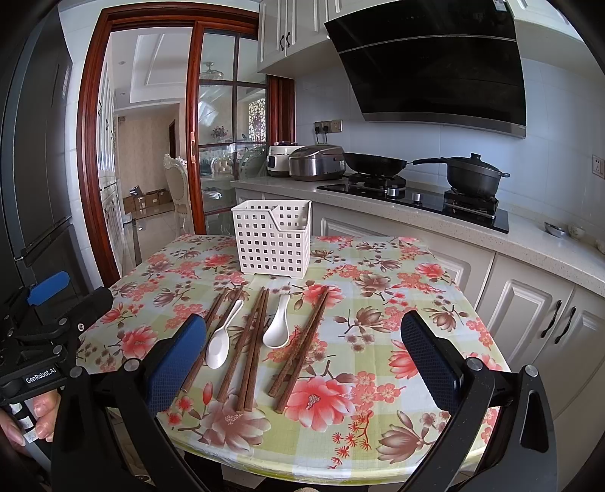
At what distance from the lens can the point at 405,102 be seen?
91.5cm

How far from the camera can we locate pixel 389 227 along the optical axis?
740mm

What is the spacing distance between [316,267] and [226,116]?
1.53 meters

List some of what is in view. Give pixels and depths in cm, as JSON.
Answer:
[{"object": "floral-cloth tabletop", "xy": [378, 295], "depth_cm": 42.5}, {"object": "white perforated plastic basket", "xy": [272, 238], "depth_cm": 45.6}]

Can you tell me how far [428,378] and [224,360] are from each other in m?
0.28

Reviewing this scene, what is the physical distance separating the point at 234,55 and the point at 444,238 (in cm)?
188.8

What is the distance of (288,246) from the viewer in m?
0.46

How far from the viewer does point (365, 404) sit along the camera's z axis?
22.1 cm

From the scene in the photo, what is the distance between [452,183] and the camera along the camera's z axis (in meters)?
0.73

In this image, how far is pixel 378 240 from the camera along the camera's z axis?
0.68 metres

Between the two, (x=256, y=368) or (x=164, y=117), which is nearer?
(x=256, y=368)

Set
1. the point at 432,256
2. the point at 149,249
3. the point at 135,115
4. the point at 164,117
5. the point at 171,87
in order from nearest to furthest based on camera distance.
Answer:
the point at 432,256 < the point at 149,249 < the point at 171,87 < the point at 135,115 < the point at 164,117

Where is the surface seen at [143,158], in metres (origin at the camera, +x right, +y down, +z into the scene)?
(-3.974, -2.266, 4.450)

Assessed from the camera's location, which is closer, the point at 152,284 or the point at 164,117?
the point at 152,284

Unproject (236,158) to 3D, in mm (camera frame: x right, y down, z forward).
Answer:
(-523, -708, 1659)

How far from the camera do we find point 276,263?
47.9 cm

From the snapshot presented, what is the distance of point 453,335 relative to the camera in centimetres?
30.5

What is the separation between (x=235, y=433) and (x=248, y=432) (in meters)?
0.01
